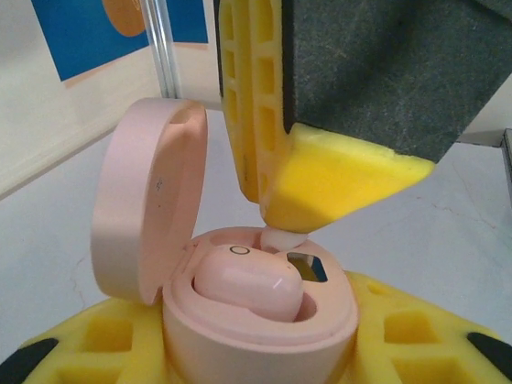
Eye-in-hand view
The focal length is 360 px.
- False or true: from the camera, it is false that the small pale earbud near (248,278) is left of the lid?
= true
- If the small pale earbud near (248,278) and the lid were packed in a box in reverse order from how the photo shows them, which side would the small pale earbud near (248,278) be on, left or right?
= left
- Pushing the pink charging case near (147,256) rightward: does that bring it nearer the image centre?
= yes
